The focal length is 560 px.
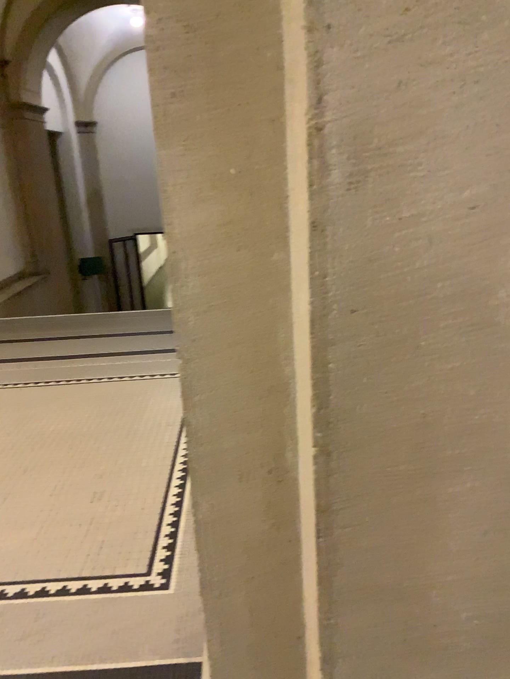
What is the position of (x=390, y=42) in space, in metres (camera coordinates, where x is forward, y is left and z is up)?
(0.59, -0.14, 0.30)

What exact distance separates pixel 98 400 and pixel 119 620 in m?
2.15

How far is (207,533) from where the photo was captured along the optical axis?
0.97 meters

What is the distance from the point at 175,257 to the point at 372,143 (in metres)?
0.33

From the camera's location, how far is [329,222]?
2.12ft

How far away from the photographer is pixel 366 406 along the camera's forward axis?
2.33 ft

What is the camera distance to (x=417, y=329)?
68 centimetres

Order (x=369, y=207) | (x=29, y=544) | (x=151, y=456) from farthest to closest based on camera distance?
(x=151, y=456), (x=29, y=544), (x=369, y=207)

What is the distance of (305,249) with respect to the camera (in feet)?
2.33

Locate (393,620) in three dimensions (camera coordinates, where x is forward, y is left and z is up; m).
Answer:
(0.81, -0.20, -0.42)

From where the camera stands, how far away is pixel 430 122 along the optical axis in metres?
0.61

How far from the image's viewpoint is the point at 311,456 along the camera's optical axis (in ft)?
2.71

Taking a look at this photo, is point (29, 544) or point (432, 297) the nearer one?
point (432, 297)

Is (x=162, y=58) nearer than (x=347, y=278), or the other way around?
(x=347, y=278)

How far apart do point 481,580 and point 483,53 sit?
2.24 feet

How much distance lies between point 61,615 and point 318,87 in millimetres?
2088

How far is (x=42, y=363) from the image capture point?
4801mm

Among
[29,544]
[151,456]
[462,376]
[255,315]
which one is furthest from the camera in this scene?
[151,456]

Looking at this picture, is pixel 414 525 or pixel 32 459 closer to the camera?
pixel 414 525

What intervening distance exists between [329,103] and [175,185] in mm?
268

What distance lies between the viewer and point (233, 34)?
740mm

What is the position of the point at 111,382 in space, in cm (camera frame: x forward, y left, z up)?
(431, 109, -38)

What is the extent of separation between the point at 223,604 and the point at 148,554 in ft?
4.60
